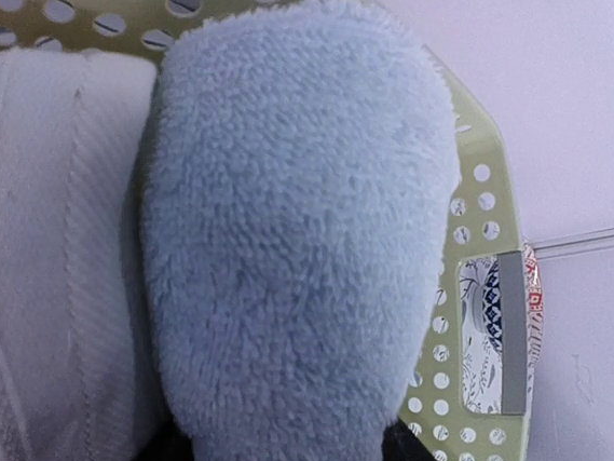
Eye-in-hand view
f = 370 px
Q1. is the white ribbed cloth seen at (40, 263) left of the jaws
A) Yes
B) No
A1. A) Yes

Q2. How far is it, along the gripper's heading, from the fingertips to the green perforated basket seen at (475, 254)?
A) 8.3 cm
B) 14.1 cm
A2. A) 8.3 cm

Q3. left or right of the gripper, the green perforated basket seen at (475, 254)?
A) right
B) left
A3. A) right

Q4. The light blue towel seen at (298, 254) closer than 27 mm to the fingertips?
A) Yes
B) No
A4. B) No

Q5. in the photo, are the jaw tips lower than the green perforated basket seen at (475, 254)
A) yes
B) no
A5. A) yes

